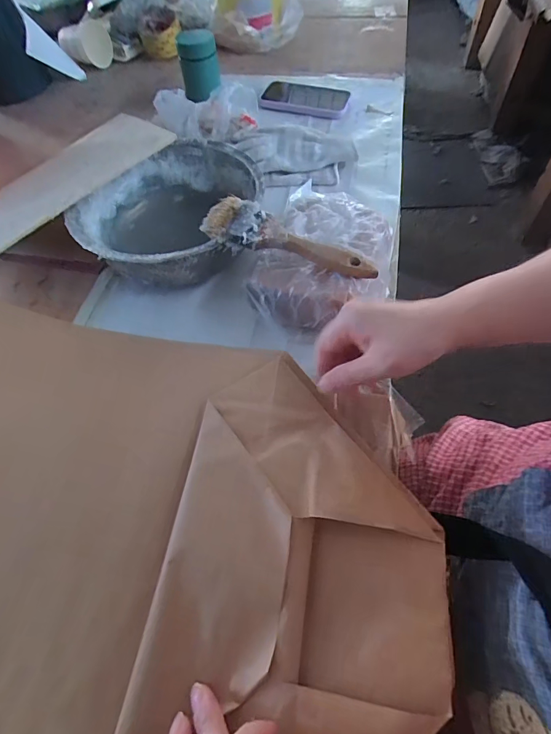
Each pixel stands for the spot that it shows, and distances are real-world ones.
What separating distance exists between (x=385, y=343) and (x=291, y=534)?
0.152 m

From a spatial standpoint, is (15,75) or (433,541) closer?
(433,541)

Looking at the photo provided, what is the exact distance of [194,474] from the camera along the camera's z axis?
0.941 feet

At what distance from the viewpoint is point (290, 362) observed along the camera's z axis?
1.154 feet

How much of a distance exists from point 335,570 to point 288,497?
56 millimetres

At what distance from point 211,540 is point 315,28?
3.382ft

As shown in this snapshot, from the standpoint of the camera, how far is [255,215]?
384 mm

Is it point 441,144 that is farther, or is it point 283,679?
point 441,144

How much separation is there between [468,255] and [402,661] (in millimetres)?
1438

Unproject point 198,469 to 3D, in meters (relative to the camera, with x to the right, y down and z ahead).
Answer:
(-0.057, 0.076, 0.288)

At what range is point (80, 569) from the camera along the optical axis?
0.279 meters

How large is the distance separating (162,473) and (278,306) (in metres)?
0.199

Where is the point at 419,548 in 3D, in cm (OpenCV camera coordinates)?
(9.7, 12.3, 26.2)

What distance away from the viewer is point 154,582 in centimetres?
26.2

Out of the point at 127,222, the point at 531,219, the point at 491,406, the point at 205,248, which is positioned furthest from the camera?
the point at 531,219

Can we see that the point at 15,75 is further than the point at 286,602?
Yes

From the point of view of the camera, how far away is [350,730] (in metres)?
0.210

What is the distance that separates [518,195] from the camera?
60.03 inches

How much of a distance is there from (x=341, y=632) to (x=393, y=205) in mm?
491

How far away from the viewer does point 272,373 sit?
33.7 cm

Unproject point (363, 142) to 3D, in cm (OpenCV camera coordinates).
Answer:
(13.8, -35.2, 60.8)

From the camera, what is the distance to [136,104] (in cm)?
72.9

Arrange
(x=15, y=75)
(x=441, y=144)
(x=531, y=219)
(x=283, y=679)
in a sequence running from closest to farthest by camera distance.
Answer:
(x=283, y=679) < (x=15, y=75) < (x=531, y=219) < (x=441, y=144)
